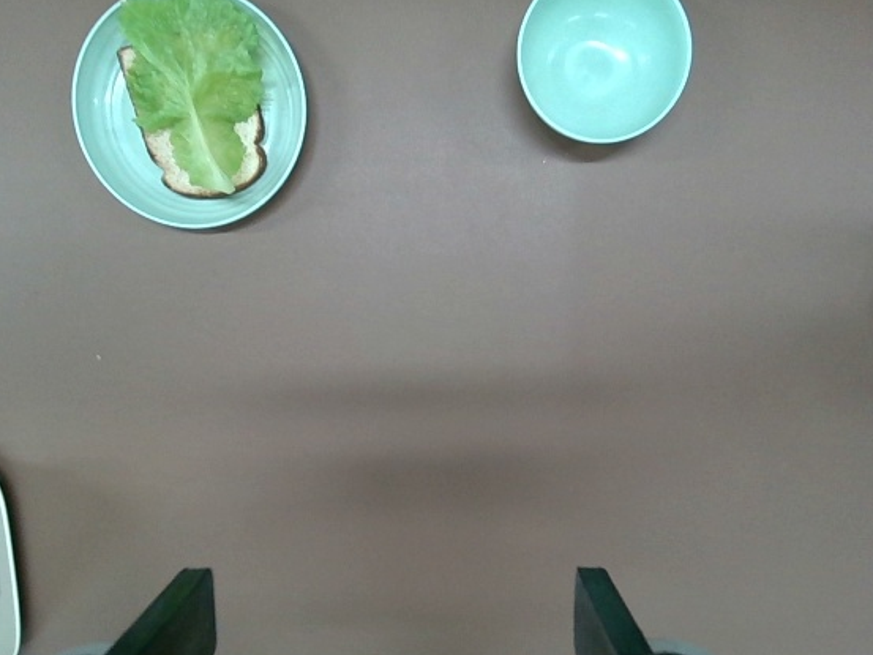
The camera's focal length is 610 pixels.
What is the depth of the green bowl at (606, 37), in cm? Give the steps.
Real span ≈ 13.5 cm
Edge pixels: (517, 54), (690, 54)
Span in pixels = 690 - 517 = 173 px
Depth = focal length × real span / span in pixels = 610 × 13.5 / 173 = 47.6 cm
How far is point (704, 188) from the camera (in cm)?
52.8
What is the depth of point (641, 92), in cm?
49.8
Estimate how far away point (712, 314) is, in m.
0.543
